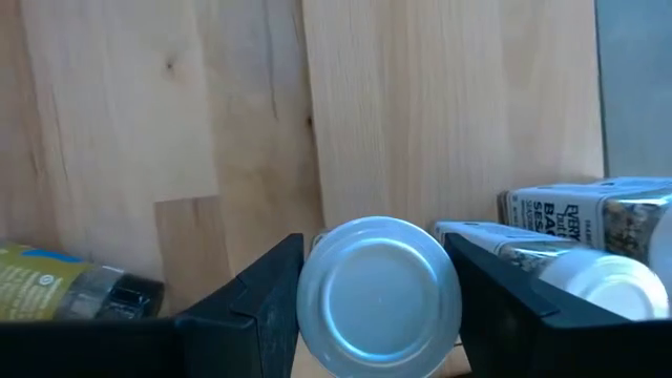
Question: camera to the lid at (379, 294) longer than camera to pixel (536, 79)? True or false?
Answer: False.

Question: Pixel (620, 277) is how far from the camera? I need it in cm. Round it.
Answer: 11 cm.

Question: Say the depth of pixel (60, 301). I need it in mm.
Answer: 180 mm.

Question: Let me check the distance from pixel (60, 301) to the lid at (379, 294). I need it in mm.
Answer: 189 mm.

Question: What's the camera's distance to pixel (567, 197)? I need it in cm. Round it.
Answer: 17 cm.

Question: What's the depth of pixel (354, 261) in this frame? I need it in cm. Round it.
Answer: 9 cm.

